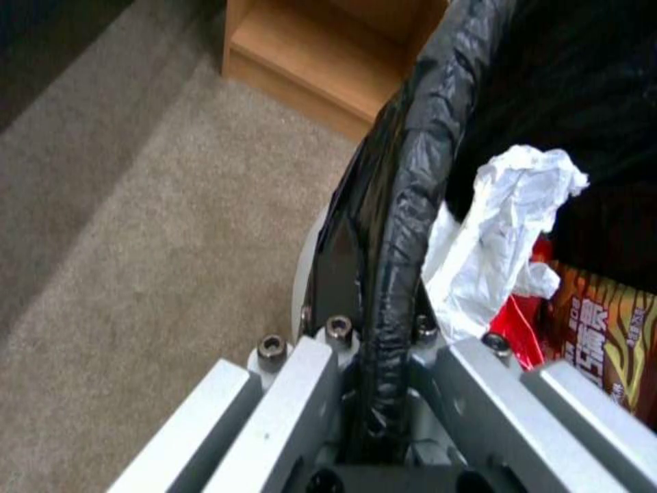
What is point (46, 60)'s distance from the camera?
55.9 centimetres

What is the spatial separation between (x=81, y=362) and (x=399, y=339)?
0.445 metres

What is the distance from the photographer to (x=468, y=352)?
3.30 inches

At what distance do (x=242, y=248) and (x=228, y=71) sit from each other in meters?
0.327

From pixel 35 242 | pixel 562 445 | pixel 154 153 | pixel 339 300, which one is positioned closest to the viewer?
pixel 562 445

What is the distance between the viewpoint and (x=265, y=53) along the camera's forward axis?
0.670 m

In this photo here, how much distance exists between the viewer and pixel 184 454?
64 mm

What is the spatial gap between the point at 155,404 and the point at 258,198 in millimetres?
293

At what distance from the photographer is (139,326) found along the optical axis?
43.3 cm

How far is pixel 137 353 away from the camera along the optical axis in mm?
419

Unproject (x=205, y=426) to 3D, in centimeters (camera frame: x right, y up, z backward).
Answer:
(-2.5, -2.8, -6.9)

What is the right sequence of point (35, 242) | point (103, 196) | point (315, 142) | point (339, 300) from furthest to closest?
point (315, 142) > point (103, 196) > point (35, 242) > point (339, 300)

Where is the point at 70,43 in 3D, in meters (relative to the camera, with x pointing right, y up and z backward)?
(-0.461, 0.272, -0.593)

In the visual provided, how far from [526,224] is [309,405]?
109 mm

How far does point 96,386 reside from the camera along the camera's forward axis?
0.388 m

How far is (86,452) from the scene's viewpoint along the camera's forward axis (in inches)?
14.15

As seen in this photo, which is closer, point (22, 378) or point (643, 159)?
point (643, 159)

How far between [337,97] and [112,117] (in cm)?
40.9

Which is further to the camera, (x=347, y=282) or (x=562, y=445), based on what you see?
(x=347, y=282)

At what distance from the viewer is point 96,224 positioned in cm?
47.1

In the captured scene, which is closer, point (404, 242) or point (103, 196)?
point (404, 242)

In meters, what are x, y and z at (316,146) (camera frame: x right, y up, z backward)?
(-0.022, 0.155, -0.698)

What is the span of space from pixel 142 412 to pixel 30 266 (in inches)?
8.03
